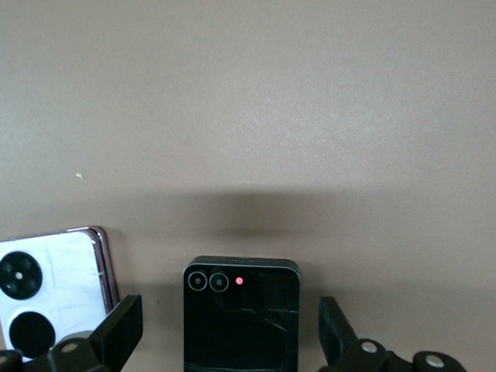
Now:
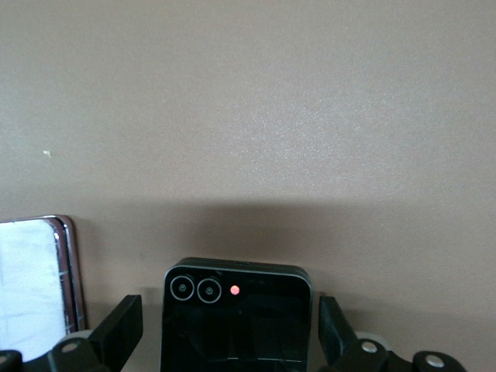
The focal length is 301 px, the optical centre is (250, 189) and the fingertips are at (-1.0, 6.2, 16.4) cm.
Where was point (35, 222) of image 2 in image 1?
[76, 233]
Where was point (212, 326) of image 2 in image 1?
[222, 310]
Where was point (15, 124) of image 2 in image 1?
[51, 152]
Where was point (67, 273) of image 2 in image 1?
[104, 272]
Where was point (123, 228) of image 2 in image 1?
[146, 234]
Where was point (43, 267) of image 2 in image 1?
[86, 269]
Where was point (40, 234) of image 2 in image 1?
[81, 243]
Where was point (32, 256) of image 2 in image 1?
[76, 261]
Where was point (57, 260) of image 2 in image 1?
[96, 263]
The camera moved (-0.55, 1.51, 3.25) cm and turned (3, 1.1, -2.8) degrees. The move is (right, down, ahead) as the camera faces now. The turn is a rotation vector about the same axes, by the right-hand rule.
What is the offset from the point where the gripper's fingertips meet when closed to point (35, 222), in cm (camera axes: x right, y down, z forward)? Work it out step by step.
In image 1: (76, 233)
Lens distortion: small
Without the rotation = (76, 233) rotated by (-3, -1.1, 2.8) degrees = (64, 241)
Shift in x = 64 - 35 = 29 px
Pixels from centre = 64 - 250 = -186 px
Depth = (focal length * move right - pixels from centre * move ahead) / shift = (301 * (-0.55) - (-186) * 3.25) / 29 = (-165.55 - (-604.5)) / 29 = 438.95 / 29 = 15.1 cm
Right of the camera = (x - centre x) * depth / focal length = (35 - 250) * 15.1 / 301 = -10.8 cm
Down from the camera = (y - centre y) * depth / focal length = (222 - 189) * 15.1 / 301 = 1.7 cm
Offset = (right, down, depth) - fingertips = (-10.8, 1.7, 15.1) - (-1.0, 6.2, 16.4) = (-9.8, -4.5, -1.3) cm
Between the fingers? no
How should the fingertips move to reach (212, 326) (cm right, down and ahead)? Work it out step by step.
In image 1: (222, 310)
Lens distortion: small
Without the rotation = (222, 310) rotated by (-3, -1.1, 2.8) degrees = (209, 327)
Shift in x = 209 - 212 = -3 px, too small to triangulate
Depth by eye ~ 14.2 cm
Right of the camera = (x - centre x) * depth / focal length = (212 - 250) * 14.2 / 301 = -1.8 cm
Down from the camera = (y - centre y) * depth / focal length = (326 - 189) * 14.2 / 301 = 6.5 cm
Offset = (right, down, depth) - fingertips = (-1.8, 6.5, 14.2) - (-1.0, 6.2, 16.4) = (-0.8, 0.3, -2.2) cm
Between the fingers? yes
